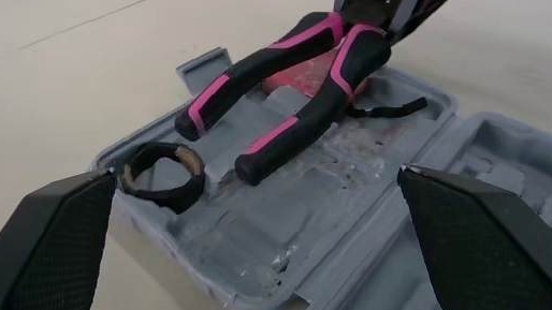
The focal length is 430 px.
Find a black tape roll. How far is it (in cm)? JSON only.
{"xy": [178, 198], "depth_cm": 20.6}
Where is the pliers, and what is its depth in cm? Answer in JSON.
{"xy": [374, 14], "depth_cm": 22.3}
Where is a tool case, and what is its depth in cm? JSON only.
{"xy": [321, 234], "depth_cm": 19.2}
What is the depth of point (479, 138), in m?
0.24
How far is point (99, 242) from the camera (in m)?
0.09
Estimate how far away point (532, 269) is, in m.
0.06
